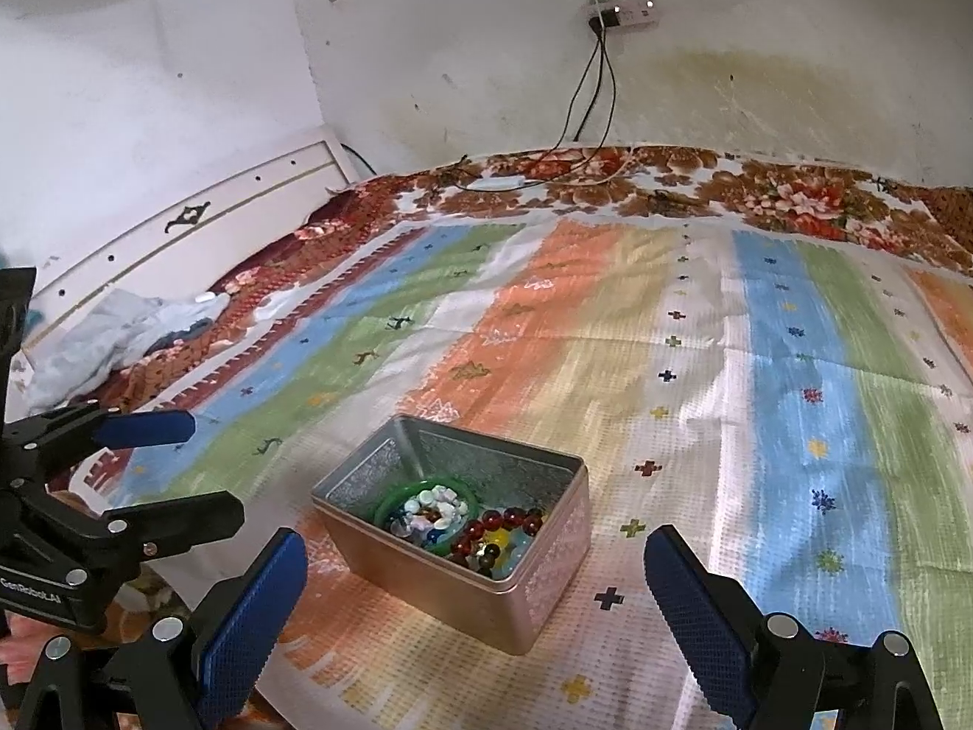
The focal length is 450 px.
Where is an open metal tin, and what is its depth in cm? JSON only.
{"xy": [550, 522], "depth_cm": 20.8}
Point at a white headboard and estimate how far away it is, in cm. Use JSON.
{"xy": [227, 221], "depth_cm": 97.4}
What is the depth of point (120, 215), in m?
0.73
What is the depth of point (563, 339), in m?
0.47
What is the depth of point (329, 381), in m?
0.49
